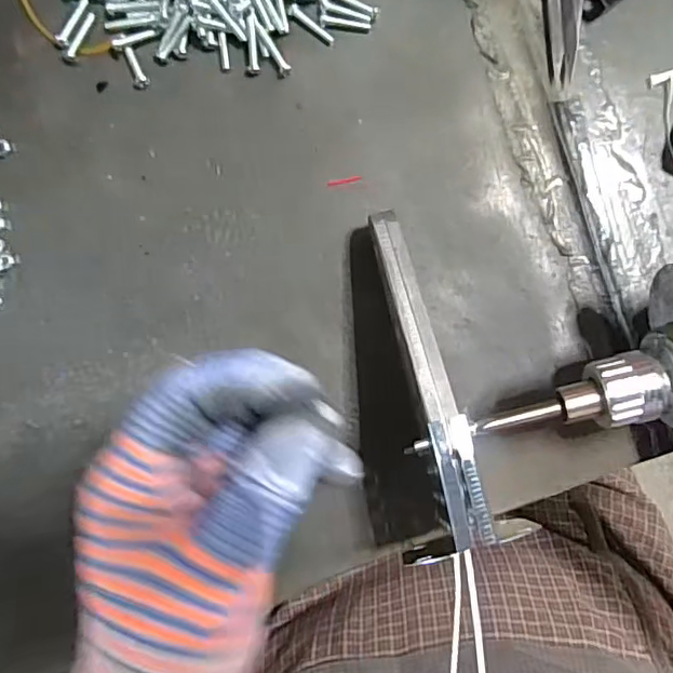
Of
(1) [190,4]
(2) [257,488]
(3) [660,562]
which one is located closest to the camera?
(2) [257,488]

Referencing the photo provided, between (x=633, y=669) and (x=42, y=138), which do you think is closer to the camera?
(x=42, y=138)

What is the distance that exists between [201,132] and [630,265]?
20.3 cm

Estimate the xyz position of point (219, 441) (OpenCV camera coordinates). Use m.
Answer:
(-0.035, 0.033, 0.205)

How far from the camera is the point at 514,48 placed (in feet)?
0.890

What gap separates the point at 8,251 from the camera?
286 mm

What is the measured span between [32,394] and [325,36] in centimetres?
20.1

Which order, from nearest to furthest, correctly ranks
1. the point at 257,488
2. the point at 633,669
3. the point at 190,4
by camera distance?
the point at 257,488
the point at 190,4
the point at 633,669

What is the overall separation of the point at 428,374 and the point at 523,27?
0.173 m

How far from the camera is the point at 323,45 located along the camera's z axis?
0.906 feet

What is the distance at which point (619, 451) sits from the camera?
0.275 meters

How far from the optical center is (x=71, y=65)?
283 mm

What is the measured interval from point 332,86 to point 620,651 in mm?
331

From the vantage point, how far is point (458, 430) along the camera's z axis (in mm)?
209

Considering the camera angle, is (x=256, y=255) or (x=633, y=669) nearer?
(x=256, y=255)

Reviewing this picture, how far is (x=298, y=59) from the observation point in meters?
0.277

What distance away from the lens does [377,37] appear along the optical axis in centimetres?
27.5

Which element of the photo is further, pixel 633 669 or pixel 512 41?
pixel 633 669

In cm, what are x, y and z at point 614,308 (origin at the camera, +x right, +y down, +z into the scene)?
(13.1, -1.3, 27.2)

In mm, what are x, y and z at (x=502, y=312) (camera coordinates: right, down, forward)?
(78, -11, 276)

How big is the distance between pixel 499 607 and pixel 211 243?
0.253m

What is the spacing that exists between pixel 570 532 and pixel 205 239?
1.037ft

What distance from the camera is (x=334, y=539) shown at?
11.10 inches
